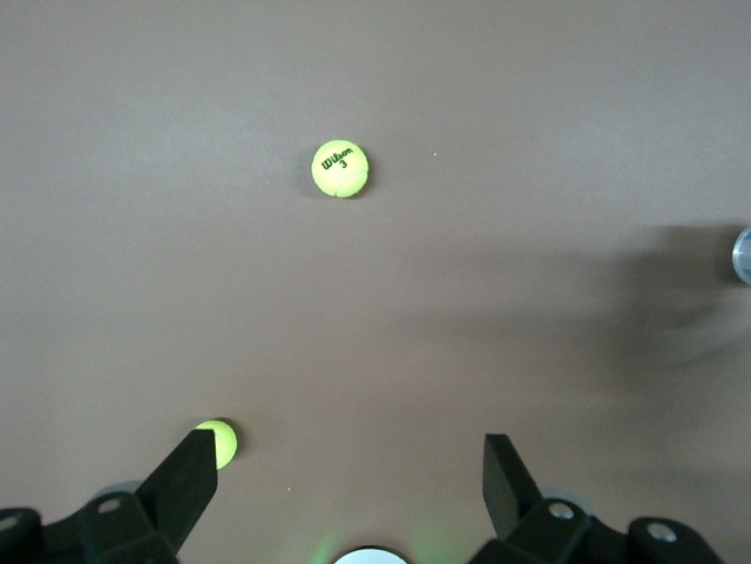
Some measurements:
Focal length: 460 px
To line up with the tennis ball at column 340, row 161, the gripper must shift left.
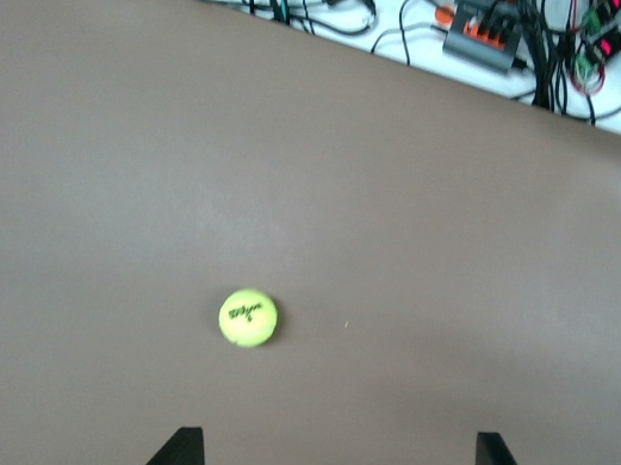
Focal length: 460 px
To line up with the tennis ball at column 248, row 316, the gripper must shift left.
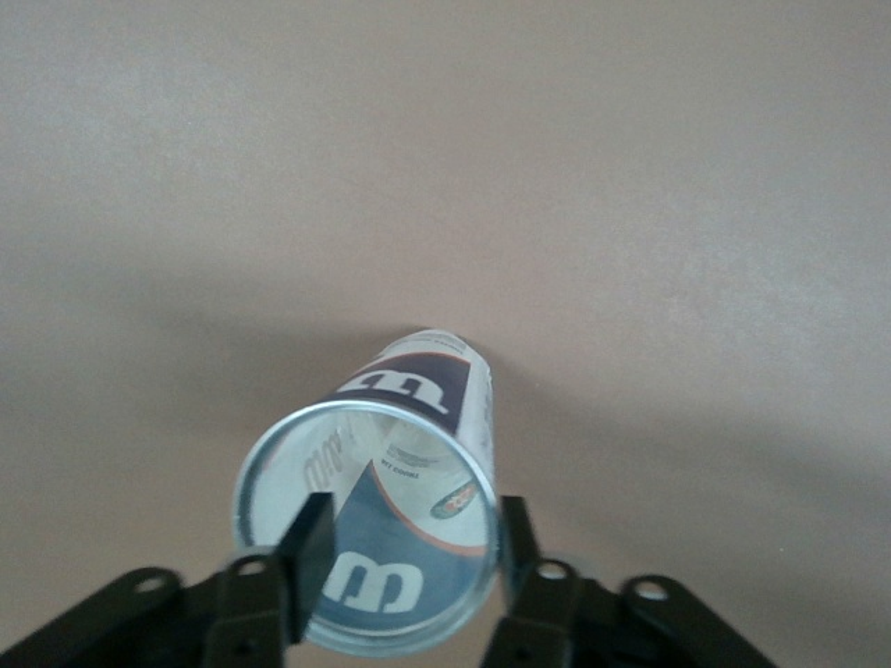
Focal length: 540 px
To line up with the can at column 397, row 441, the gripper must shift left.
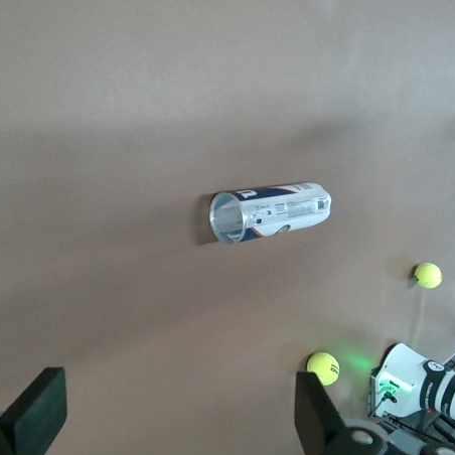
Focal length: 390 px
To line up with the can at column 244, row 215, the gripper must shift right.
